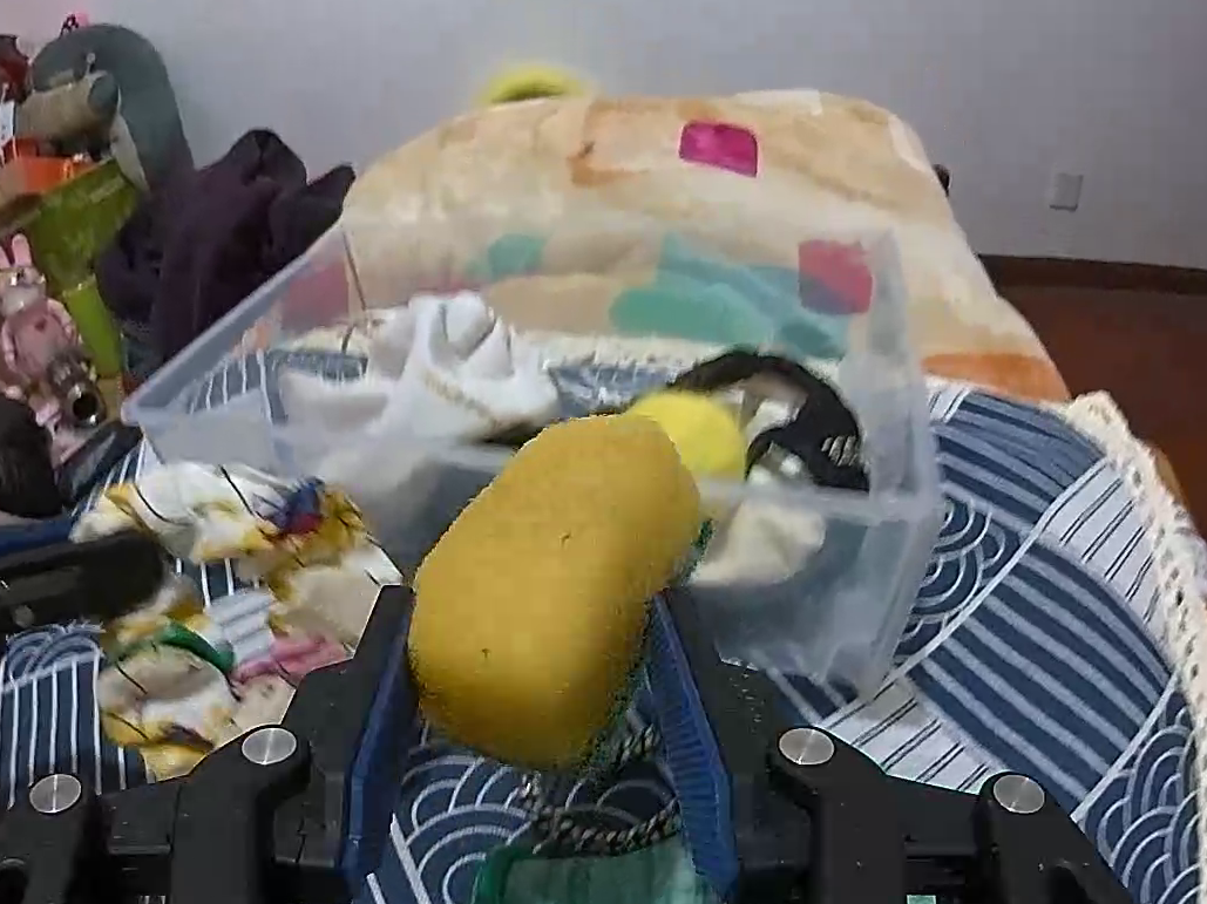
Prompt: For my lab report, what is the width of the yellow sponge at x=534, y=591? No need to be exact.
Response: About 4 cm

Prompt: Which of the yellow sponge at x=534, y=591 or the yellow ball at x=710, y=437 is the shorter distance from the camera?
Response: The yellow sponge

